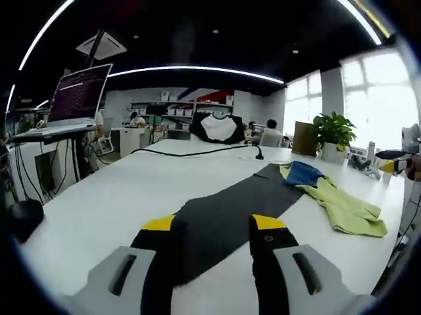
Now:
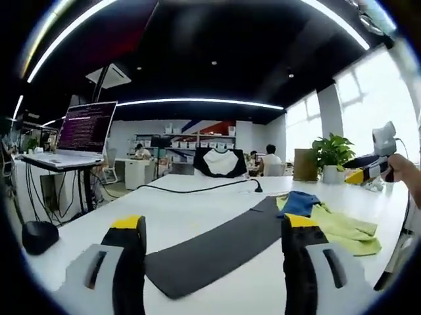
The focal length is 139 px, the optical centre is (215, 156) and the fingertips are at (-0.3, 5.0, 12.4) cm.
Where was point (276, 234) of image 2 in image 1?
[286, 203]
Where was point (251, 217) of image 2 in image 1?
[256, 183]
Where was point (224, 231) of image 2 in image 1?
[229, 196]
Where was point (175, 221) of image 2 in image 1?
[172, 184]
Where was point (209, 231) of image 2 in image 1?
[212, 195]
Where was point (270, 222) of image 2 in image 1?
[277, 189]
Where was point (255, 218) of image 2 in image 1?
[261, 184]
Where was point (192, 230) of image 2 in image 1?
[189, 193]
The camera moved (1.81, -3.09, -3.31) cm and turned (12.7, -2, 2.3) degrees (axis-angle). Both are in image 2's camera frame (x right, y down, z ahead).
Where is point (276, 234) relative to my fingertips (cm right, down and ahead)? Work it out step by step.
In image 1: (286, 203)
Lens distortion: too large to triangulate
Depth: about 22.0 cm
Right of the camera: about 12.0 cm
Down from the camera: about 15.4 cm
From the fingertips = (right, down, depth) - fingertips = (12.0, 15.4, 22.0) - (-0.3, 5.0, 12.4) = (12.3, 10.4, 9.6) cm
Between the fingers? no
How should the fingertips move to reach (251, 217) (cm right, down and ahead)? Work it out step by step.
In image 1: (256, 183)
Lens distortion: too large to triangulate
Depth: about 31.6 cm
Right of the camera: about 9.2 cm
Down from the camera: about 15.5 cm
From the fingertips = (right, down, depth) - fingertips = (9.2, 15.5, 31.6) - (-0.3, 5.0, 12.4) = (9.5, 10.5, 19.2) cm
Between the fingers? no
